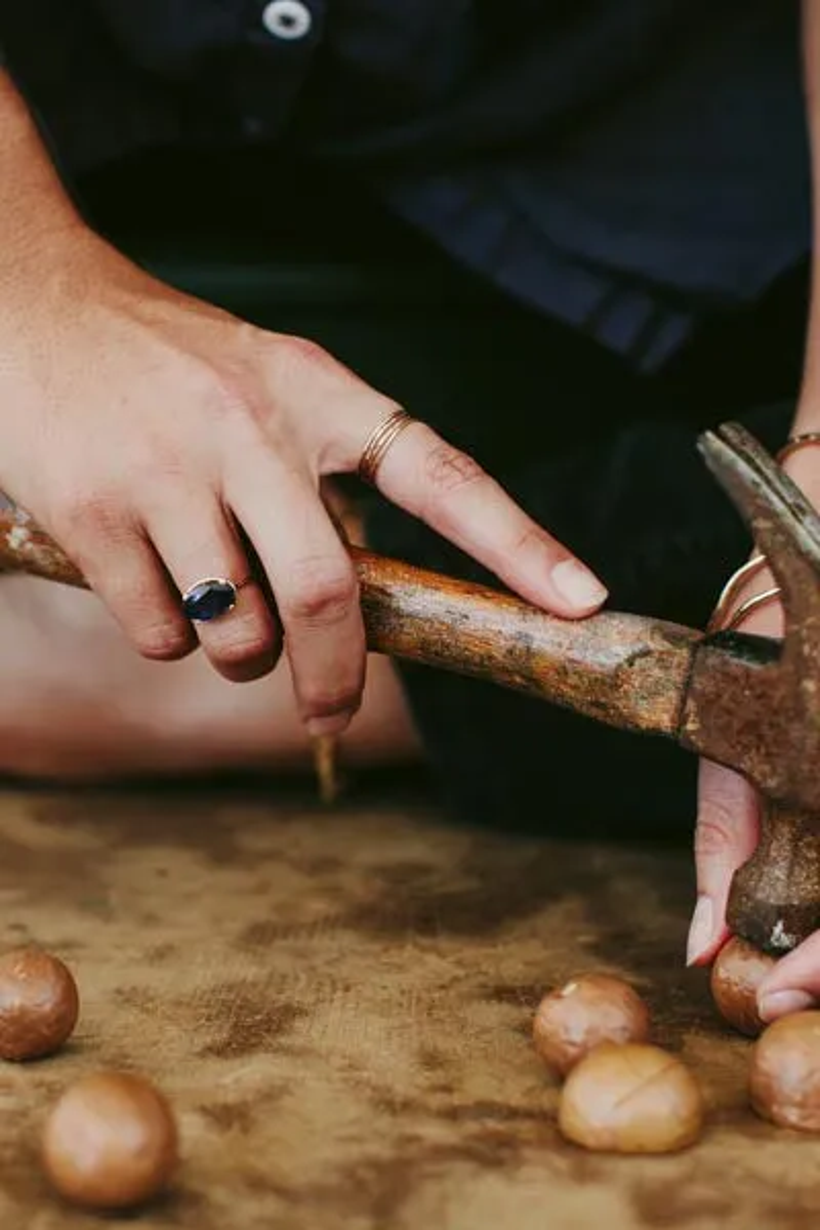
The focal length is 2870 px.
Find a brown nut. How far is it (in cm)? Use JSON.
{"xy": [630, 1101], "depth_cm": 53.7}
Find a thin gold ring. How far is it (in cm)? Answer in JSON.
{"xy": [382, 443], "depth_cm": 60.5}
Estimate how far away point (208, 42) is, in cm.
76.5
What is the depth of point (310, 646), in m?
0.606
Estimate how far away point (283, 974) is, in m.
0.631
